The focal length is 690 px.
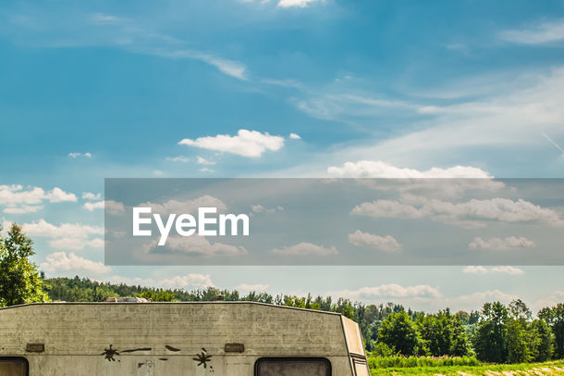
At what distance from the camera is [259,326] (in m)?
9.98

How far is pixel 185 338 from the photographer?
1004 centimetres

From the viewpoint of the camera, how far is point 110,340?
10129 millimetres

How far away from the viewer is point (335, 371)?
9.72 meters

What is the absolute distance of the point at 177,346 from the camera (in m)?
10.0

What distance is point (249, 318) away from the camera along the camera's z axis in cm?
1004

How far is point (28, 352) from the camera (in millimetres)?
10198

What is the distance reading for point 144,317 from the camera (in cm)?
1022

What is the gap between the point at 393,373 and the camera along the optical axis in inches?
2087
